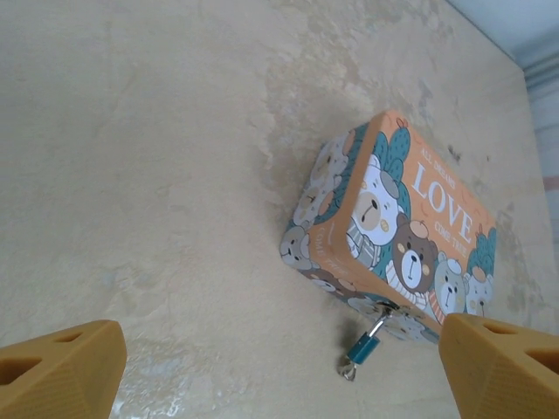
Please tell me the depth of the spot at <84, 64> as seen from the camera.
8.1 inches
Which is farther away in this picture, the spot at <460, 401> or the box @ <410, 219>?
The box @ <410, 219>
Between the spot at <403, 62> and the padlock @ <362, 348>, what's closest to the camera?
The padlock @ <362, 348>
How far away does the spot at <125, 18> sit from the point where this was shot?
8.9 inches
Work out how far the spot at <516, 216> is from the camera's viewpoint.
21.0 inches
